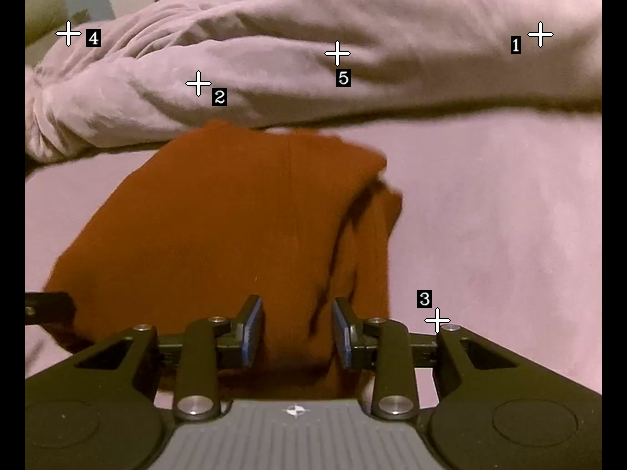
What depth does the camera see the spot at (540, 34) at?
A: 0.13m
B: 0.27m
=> B
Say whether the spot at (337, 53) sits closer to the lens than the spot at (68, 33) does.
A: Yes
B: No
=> A
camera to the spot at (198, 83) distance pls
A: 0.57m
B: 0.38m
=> B
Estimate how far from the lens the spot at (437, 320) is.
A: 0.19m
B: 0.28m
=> A
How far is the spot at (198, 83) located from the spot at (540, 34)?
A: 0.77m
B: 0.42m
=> B
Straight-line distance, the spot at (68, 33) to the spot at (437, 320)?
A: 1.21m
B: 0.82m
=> A
